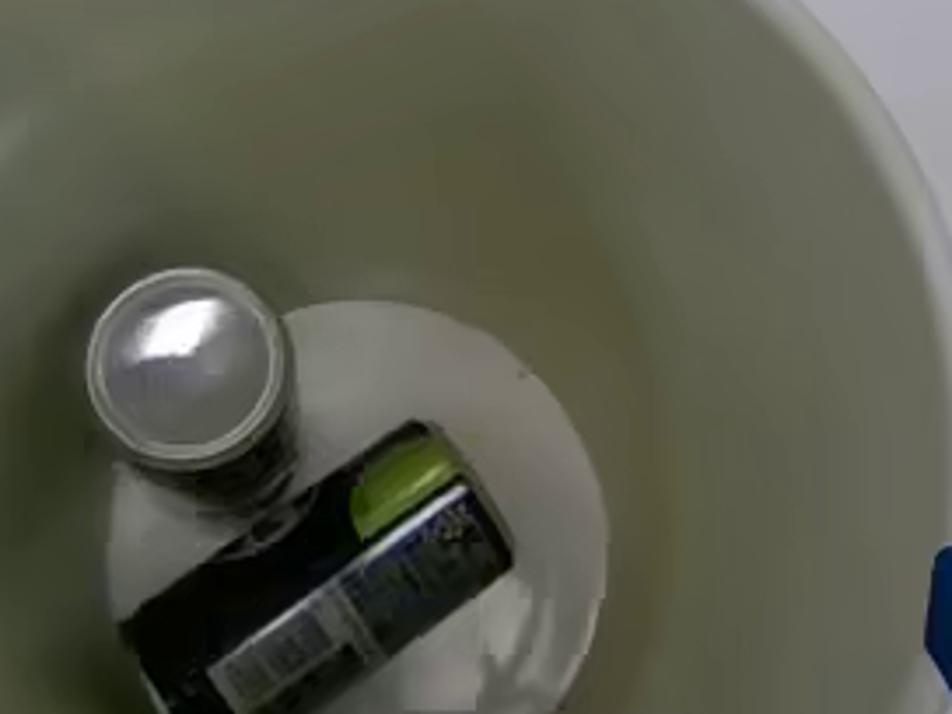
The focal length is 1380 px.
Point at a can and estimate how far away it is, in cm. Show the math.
Position in the image: (393, 544)
Edges: (158, 707), (477, 485)
Span in the image = √((477 - 158)² + (707 - 485)²) = 389 px
Actual span ≈ 10.4 cm
Distance from the camera = focal length × actual span / span in the image = 1380 × 10.4 / 389 = 36.9 cm
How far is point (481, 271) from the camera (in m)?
0.41
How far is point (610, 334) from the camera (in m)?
0.37
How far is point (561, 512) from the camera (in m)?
0.42
